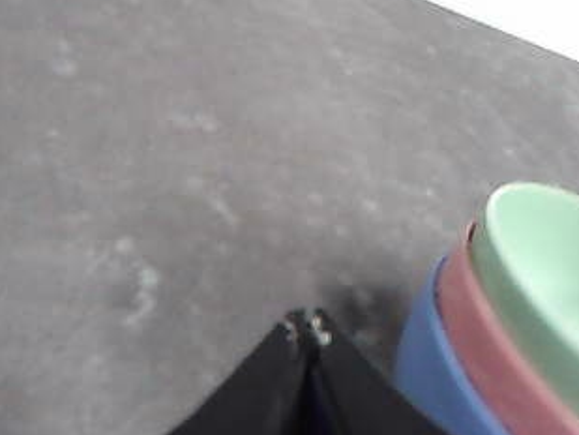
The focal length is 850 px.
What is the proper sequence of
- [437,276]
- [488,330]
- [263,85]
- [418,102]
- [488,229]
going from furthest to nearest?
[418,102] > [263,85] > [437,276] > [488,229] > [488,330]

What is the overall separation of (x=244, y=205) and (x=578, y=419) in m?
0.232

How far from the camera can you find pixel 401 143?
2.054 feet

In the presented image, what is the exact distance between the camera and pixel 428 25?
2.832 feet

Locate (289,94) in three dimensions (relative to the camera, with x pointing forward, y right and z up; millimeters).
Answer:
(595, 0, 87)

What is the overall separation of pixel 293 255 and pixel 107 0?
235mm

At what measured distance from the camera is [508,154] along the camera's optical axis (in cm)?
71.0

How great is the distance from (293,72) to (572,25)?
1.697ft

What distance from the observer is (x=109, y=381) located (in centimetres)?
33.5

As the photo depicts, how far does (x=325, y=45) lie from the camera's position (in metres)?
0.693

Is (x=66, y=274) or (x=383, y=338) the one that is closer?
(x=66, y=274)

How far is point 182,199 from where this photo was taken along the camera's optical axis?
444mm

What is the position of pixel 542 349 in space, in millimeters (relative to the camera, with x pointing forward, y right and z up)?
(285, 84, -44)

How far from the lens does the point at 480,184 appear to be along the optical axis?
0.639 meters

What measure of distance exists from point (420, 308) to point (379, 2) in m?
0.566

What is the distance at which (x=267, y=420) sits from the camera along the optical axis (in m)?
0.096

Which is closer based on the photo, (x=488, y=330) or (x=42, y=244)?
(x=488, y=330)

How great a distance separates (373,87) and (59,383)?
1.382 feet

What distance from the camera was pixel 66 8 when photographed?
53.4 cm

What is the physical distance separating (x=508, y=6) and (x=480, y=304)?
73.2 cm

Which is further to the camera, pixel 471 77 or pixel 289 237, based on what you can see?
pixel 471 77

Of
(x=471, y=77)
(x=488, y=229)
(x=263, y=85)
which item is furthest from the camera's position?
(x=471, y=77)

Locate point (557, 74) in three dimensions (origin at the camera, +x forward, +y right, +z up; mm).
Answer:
(960, 306, 164)
